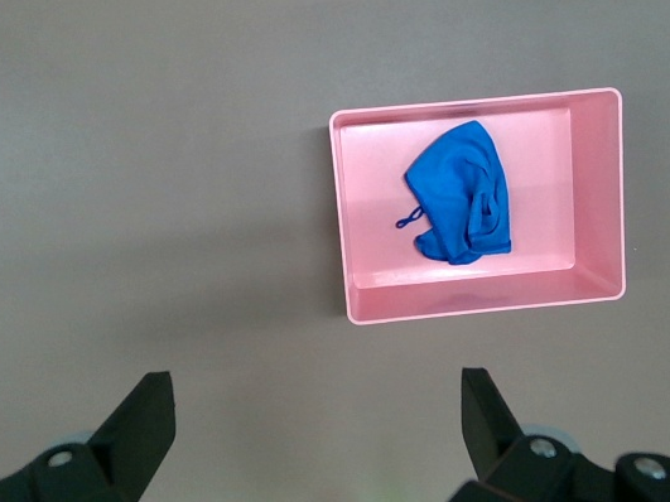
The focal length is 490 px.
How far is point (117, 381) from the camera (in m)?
0.66
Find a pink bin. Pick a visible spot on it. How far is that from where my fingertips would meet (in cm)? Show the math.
Where the fingertips would meet: pixel (317, 379), depth ~ 16.4 cm
Pink bin: pixel (558, 141), depth ~ 63.7 cm
Forward = object depth - fingertip depth = 63.7 - 16.4 = 47.3 cm
Right of the fingertips ~ 28.3 cm
Down from the fingertips ~ -13.8 cm
Straight-line distance = sqrt(forward**2 + right**2 + down**2) = sqrt(47.3**2 + 28.3**2 + (-13.8)**2) = 56.8 cm
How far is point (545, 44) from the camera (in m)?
0.62
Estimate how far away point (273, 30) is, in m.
0.61
